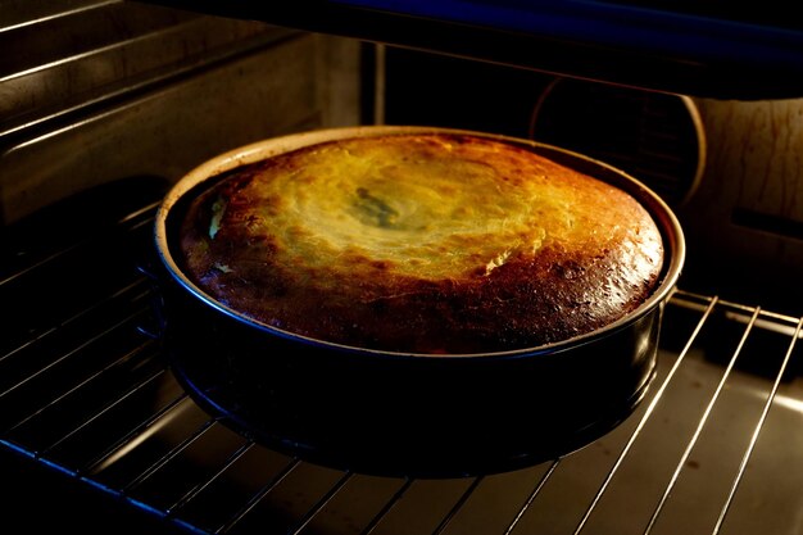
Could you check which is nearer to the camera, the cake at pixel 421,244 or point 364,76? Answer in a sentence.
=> Weighing the cake at pixel 421,244 against point 364,76 for camera distance, the nearer is the cake at pixel 421,244.
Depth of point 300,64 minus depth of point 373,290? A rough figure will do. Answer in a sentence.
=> From the camera, point 300,64 is more distant than point 373,290 by 22 centimeters.
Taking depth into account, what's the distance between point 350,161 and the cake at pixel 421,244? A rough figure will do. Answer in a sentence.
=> The Euclidean distance from point 350,161 to the cake at pixel 421,244 measures 10 centimeters.
